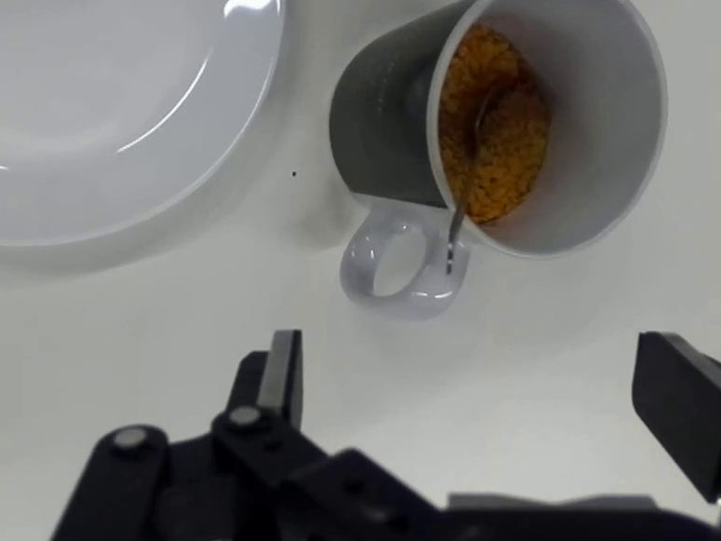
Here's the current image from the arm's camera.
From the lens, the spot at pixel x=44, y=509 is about 263 millimeters away.
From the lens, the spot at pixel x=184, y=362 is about 273 millimeters away.
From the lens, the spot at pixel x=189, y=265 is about 266 millimeters away.
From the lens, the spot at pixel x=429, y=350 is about 314 millimeters away.
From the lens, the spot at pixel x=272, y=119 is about 268 millimeters away.
